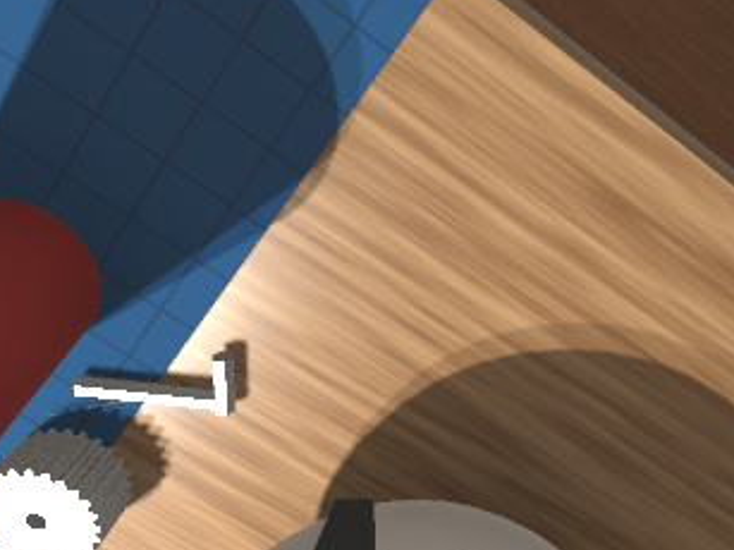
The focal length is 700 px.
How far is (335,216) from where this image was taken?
0.206 metres

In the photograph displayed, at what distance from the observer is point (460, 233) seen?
200 mm

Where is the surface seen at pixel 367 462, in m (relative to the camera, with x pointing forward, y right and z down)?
(0.244, 0.002, 0.061)

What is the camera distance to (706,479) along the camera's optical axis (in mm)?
220

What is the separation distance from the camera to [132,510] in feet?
0.893

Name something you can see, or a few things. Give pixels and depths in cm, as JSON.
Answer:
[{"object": "hex key", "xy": [168, 393], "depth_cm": 23.8}, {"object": "gear", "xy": [53, 498], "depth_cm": 24.6}]

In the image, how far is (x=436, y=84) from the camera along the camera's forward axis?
18.2 cm

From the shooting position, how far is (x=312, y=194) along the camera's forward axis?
204 millimetres

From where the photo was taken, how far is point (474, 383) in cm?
22.2

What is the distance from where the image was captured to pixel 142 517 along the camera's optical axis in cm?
27.3
